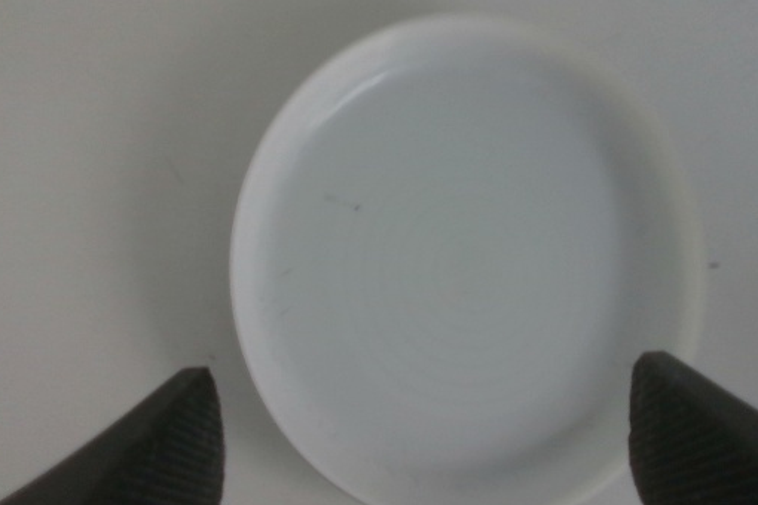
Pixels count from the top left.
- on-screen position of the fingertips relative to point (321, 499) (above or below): Above.
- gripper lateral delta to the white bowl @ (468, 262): 2cm to the right.
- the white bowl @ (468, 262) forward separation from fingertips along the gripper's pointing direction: 14cm.
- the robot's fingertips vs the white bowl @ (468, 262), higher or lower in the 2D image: Lower.
